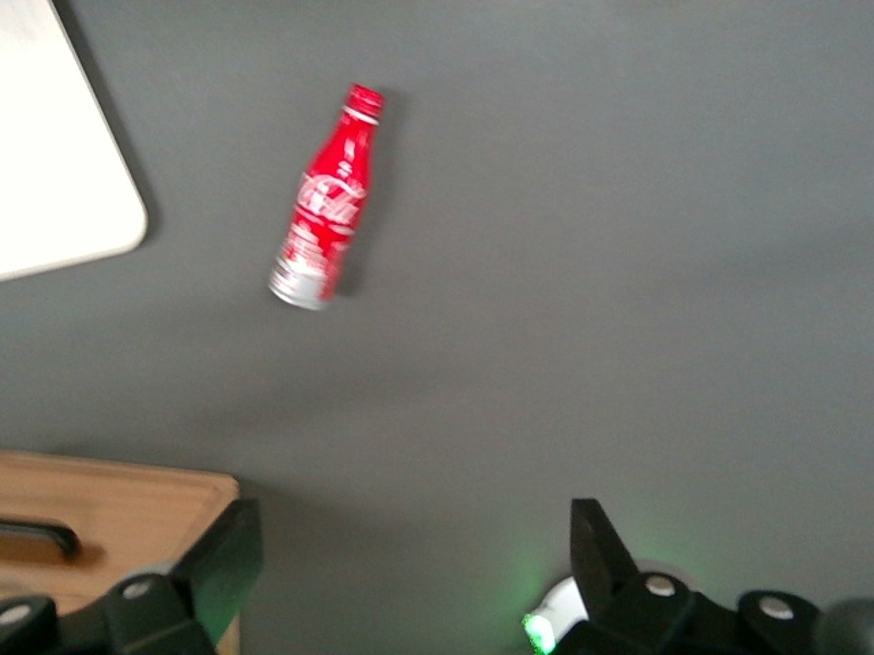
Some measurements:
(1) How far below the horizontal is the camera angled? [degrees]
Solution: 67
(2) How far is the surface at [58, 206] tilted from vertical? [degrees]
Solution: 87
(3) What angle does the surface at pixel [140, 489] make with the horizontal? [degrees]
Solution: 87
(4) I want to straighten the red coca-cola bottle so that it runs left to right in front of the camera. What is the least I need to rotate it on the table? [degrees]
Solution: 67
